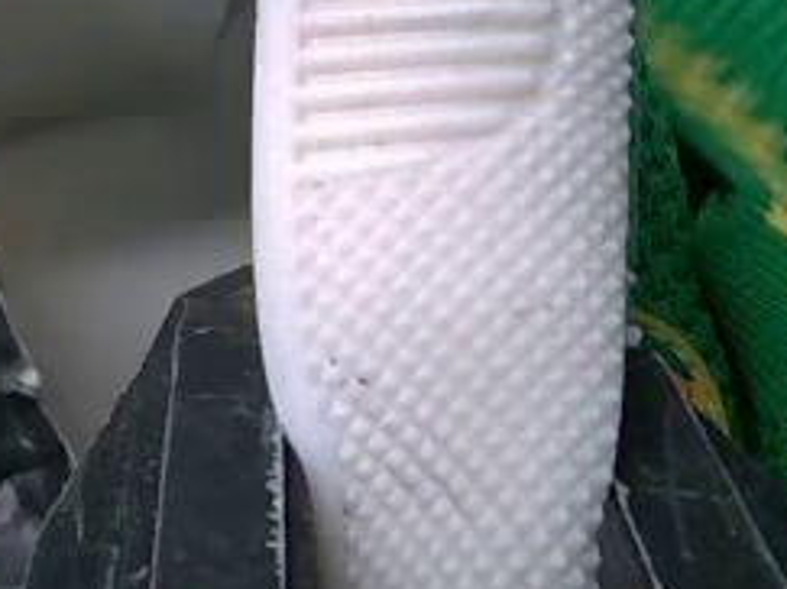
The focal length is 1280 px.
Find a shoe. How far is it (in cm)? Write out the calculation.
Location: (458, 144)
Edge pixels: (254, 154), (626, 168)
Size in pixels = sqrt((626 - 254)**2 + (168 - 154)**2) = 372 px
True size ~ 2.1 cm
Distance from the camera = focal length * true size / size in pixels = 1280 * 2.1 / 372 = 7.2 cm
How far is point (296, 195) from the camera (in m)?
0.066
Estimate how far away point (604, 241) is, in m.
0.069
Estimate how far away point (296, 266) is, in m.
0.065
